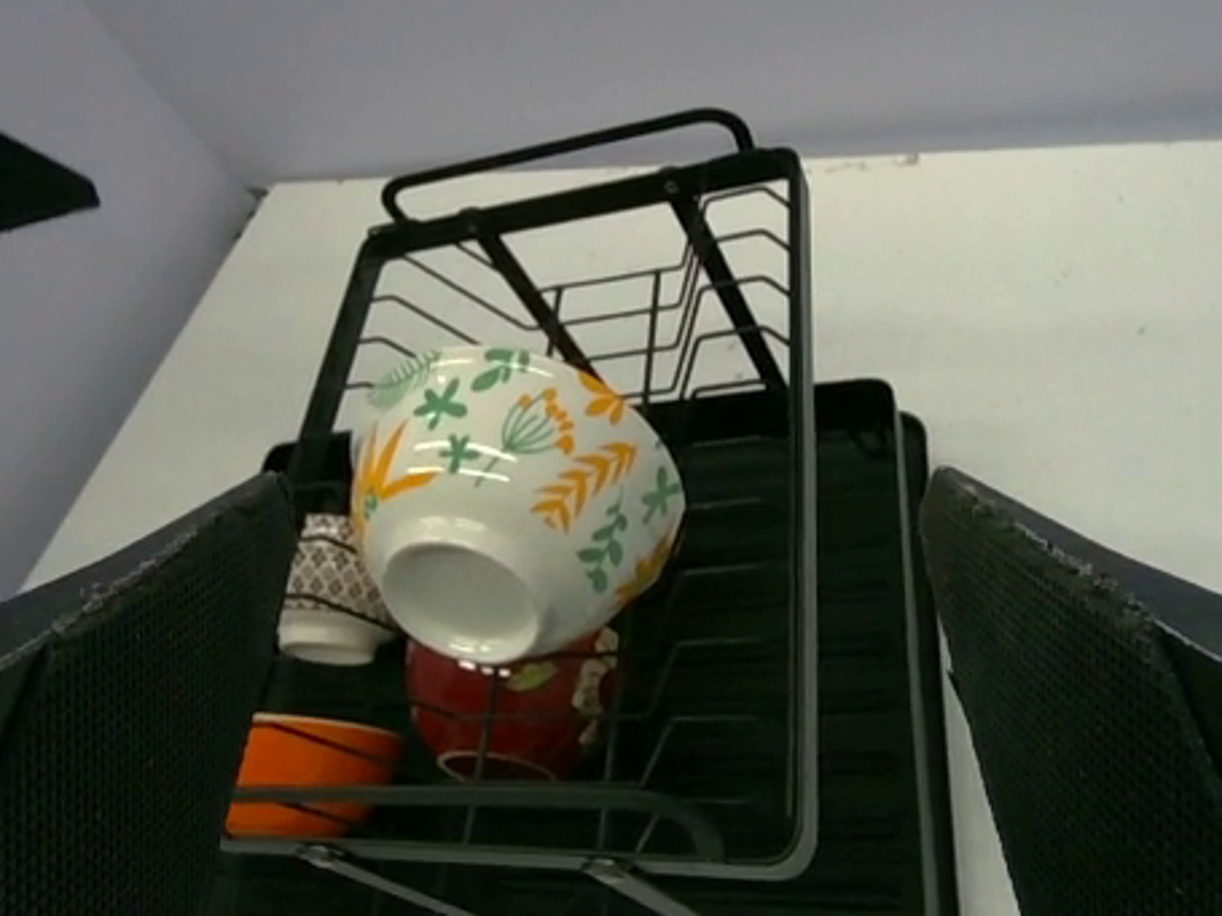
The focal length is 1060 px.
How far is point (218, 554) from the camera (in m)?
0.119
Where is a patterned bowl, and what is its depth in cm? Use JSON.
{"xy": [517, 492], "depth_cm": 31.1}
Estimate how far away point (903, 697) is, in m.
0.523
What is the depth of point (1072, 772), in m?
0.099
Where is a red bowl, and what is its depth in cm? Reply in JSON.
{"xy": [522, 721], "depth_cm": 47.8}
